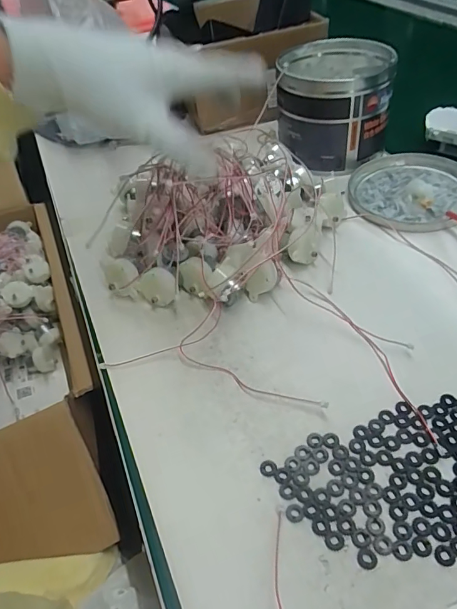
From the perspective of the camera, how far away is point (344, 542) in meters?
0.233

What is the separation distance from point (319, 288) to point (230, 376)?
0.115 m

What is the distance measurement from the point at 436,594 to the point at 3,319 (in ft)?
1.725

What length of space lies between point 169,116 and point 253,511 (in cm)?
26.8

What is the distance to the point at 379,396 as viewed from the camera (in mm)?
294

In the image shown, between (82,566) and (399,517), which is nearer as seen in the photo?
(399,517)

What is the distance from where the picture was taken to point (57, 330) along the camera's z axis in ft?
1.863

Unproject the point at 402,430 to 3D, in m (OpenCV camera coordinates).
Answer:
(0.114, 0.083, 0.275)

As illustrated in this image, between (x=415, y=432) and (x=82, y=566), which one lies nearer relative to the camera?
(x=415, y=432)

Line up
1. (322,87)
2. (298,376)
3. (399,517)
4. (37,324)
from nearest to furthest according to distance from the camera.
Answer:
(399,517), (298,376), (322,87), (37,324)

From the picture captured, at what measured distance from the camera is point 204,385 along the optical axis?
1.047ft

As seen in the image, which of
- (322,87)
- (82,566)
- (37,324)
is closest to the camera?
(82,566)

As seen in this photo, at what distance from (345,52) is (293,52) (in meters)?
0.060

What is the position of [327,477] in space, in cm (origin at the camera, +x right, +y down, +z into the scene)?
(6.1, 10.7, 26.0)

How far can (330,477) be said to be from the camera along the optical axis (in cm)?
26.0

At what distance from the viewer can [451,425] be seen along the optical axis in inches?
10.75

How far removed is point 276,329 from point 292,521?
15.0cm

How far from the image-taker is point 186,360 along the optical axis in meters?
0.335

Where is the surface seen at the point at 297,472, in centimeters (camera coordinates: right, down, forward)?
(4.3, 10.5, 26.4)

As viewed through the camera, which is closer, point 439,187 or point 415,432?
point 415,432

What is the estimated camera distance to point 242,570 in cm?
23.1

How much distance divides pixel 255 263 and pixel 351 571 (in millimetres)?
225

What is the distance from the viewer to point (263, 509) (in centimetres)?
25.0
